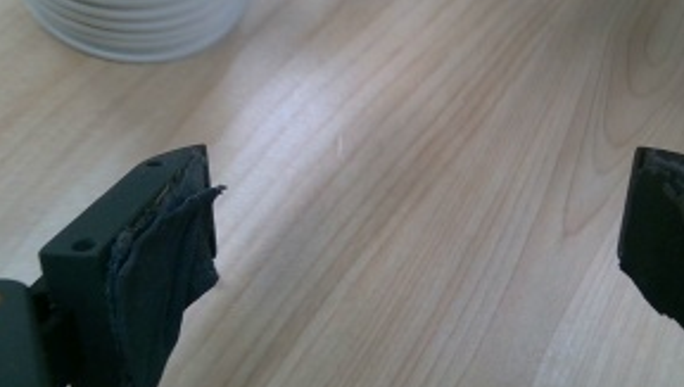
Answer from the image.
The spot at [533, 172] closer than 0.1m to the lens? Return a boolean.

False

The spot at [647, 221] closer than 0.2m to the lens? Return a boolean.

True

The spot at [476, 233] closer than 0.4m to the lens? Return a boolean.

True

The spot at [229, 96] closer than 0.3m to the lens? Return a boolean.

True

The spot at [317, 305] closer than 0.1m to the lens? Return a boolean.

False

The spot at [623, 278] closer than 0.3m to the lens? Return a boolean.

True

